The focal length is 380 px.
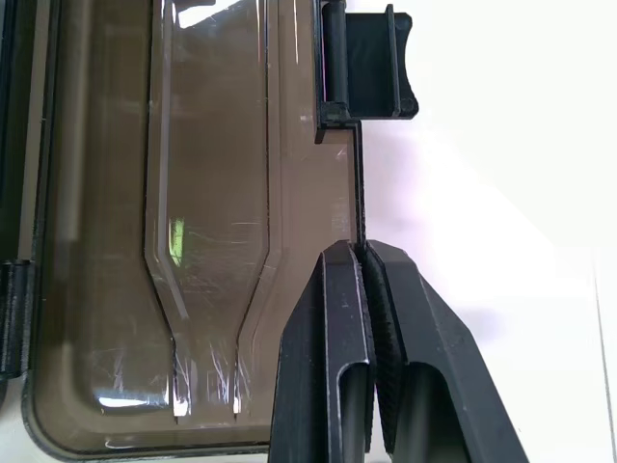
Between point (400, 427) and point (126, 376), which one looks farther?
point (126, 376)

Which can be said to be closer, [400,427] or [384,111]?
[400,427]

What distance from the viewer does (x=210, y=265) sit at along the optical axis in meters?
0.12

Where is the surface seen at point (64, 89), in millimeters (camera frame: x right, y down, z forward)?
(-78, -46, 122)

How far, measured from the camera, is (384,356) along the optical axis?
65 mm

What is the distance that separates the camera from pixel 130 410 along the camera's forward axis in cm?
11.2

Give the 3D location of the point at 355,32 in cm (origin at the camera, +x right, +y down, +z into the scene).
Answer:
(1.4, -5.4, 10.4)

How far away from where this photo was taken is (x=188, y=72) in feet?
0.42

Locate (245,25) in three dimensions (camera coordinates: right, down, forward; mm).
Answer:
(-20, -71, 131)

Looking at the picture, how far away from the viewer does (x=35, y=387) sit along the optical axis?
104mm

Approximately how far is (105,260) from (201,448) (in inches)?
2.44

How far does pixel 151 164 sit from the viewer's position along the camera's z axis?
0.12 metres

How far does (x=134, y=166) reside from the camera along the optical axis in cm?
12.3

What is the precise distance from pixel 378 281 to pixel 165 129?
90mm

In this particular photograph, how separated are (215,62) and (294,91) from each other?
3.0 centimetres

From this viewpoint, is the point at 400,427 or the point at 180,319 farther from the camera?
the point at 180,319

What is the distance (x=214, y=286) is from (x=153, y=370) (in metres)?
0.03

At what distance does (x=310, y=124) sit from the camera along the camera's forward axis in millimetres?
120

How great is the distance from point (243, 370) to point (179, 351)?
2.0 centimetres

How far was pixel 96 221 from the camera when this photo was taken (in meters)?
0.12

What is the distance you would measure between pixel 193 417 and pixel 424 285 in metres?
0.08
